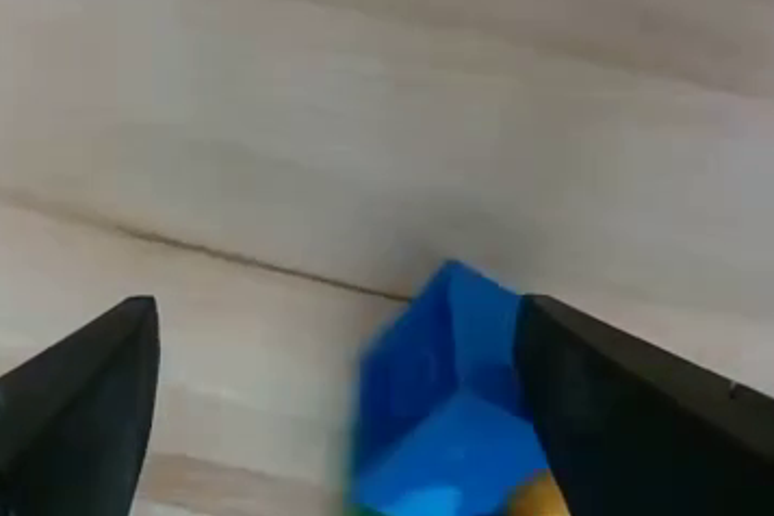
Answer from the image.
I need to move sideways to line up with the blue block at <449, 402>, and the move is 1.3 centimetres right.
